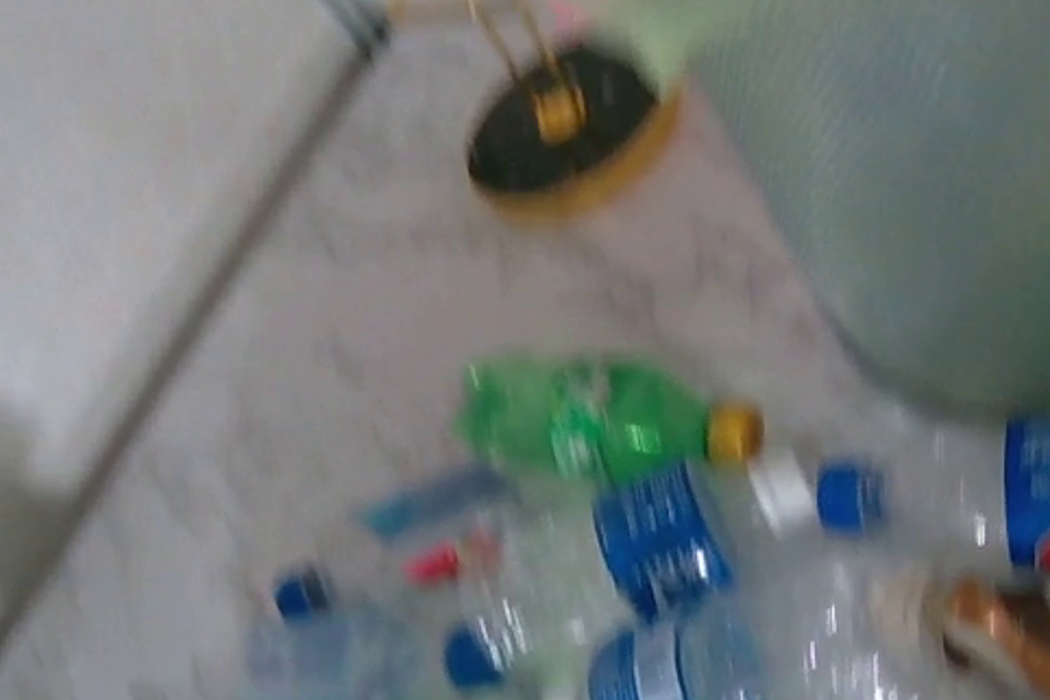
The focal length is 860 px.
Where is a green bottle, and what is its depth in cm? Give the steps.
Pixel: (597, 419)
Edge pixels: (601, 480), (621, 359)
Apparent size = √((621 - 601)² + (480 - 359)²) = 123 px
Actual size ≈ 5.9 cm
Depth = focal length × actual size / apparent size = 860 × 5.9 / 123 = 41.3 cm
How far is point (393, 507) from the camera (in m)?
0.49
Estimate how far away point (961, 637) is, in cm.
30.5
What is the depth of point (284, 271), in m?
0.69
